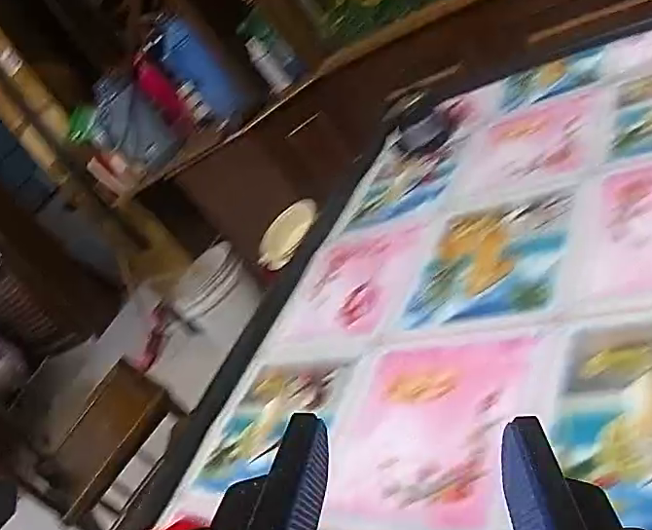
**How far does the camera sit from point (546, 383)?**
About 31.2 cm

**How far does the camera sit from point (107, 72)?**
About 221.6 cm

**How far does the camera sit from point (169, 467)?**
About 50.1 cm

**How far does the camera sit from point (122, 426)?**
About 130.7 cm

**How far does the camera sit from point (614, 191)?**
About 39.3 cm

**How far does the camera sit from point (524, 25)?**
About 122.4 cm

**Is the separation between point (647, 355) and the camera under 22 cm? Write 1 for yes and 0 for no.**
0

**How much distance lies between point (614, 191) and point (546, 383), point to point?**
About 16.8 cm

